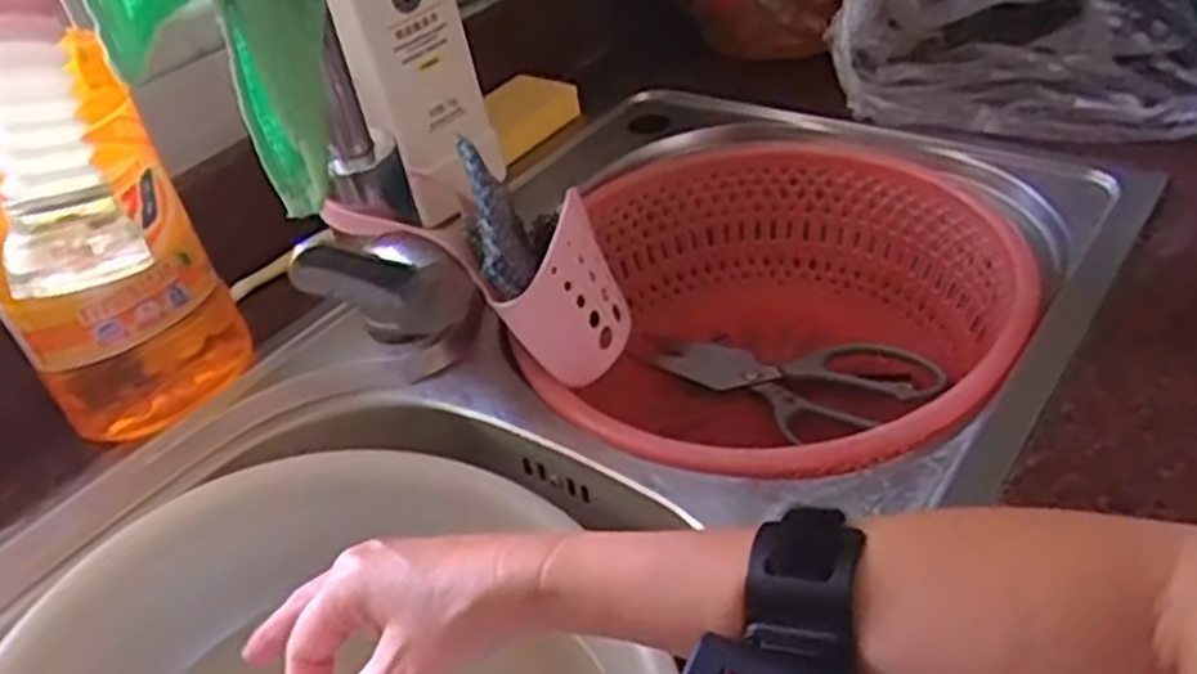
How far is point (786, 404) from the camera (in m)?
0.622
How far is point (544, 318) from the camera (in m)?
0.481
